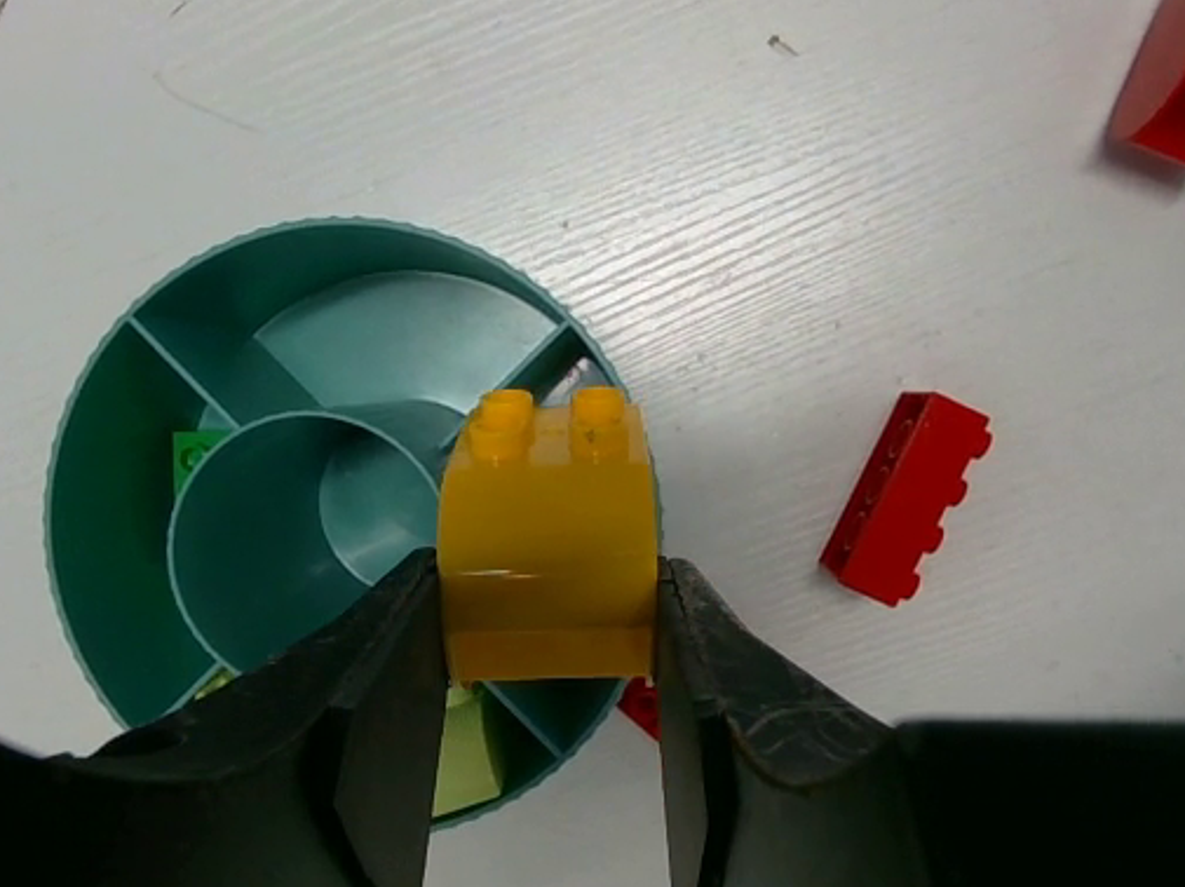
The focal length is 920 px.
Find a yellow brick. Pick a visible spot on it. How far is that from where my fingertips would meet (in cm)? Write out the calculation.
Where the fingertips would meet: at (554, 577), depth ~ 14.9 cm
Yellow brick: at (545, 498), depth ~ 15.0 cm
Forward = object depth - fingertip depth = 15.0 - 14.9 = 0.1 cm
Right of the fingertips ~ -0.1 cm
Down from the fingertips ~ -1.3 cm
Distance = sqrt(forward**2 + right**2 + down**2) = sqrt(0.1**2 + (-0.1)**2 + (-1.3)**2) = 1.3 cm
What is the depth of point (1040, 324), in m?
0.298
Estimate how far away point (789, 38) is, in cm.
29.4
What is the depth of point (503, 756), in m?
0.226
